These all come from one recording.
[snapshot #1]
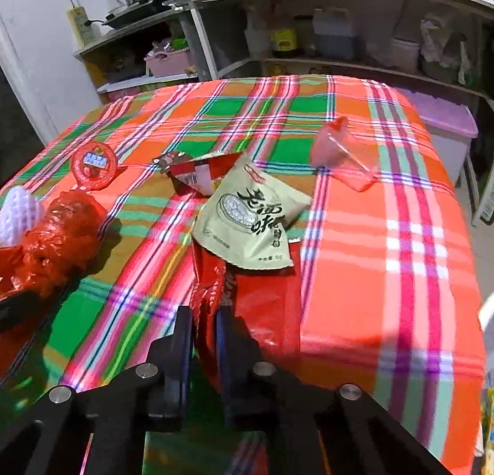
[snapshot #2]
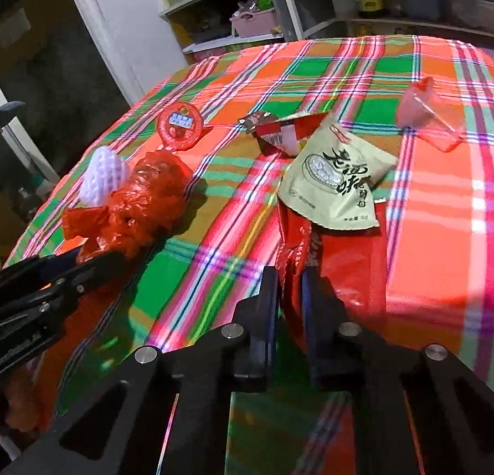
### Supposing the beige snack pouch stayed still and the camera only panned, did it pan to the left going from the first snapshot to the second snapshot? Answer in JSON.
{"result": "yes"}

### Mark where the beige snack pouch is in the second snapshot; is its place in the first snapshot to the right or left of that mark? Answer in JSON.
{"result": "left"}

